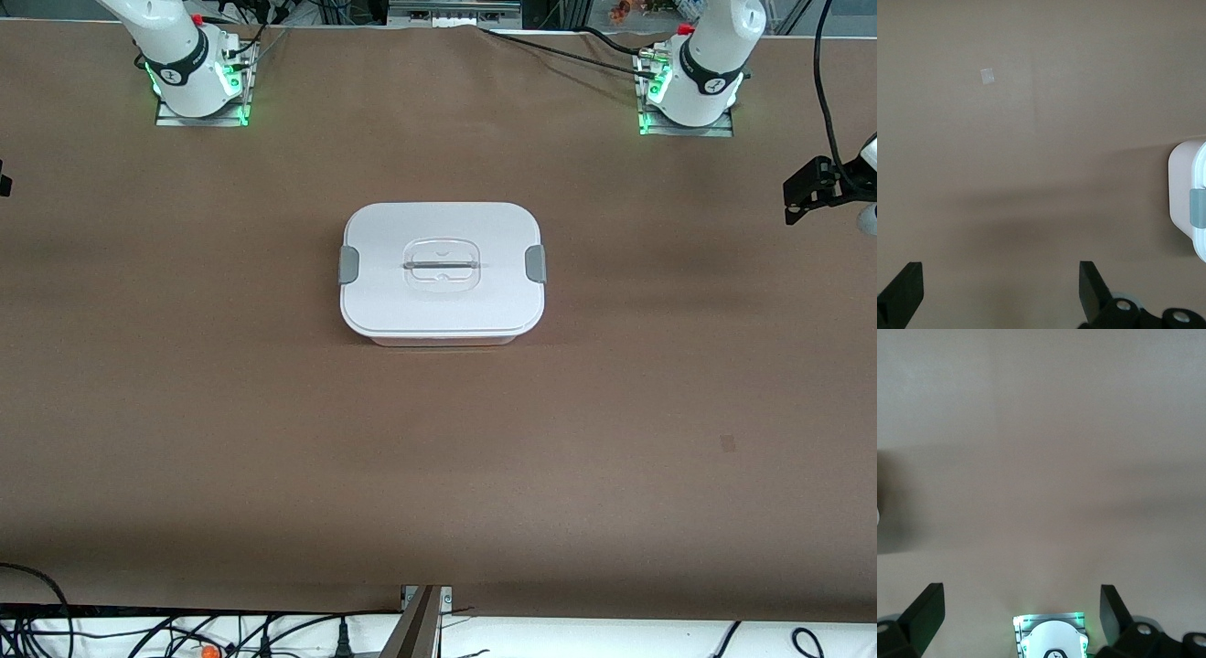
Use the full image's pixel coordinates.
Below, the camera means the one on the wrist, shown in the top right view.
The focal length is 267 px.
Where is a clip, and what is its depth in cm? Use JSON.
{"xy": [1200, 207], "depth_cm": 42.7}
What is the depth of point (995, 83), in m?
0.549
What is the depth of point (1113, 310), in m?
0.102
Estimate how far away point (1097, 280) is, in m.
0.126
